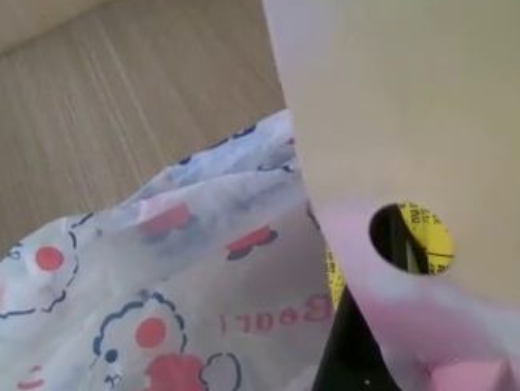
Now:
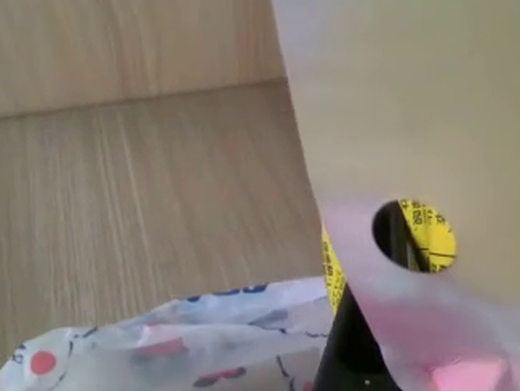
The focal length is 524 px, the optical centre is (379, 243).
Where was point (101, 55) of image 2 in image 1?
out of view
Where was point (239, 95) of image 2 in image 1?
out of view
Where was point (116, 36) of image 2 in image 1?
out of view
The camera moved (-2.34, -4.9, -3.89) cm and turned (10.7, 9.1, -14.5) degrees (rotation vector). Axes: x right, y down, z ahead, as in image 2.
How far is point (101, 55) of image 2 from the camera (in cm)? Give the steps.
In image 1: out of view, so can't triangulate
Estimated depth ≈ 42.7 cm
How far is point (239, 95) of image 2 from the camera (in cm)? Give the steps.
In image 1: out of view, so can't triangulate
Estimated depth ≈ 47.9 cm
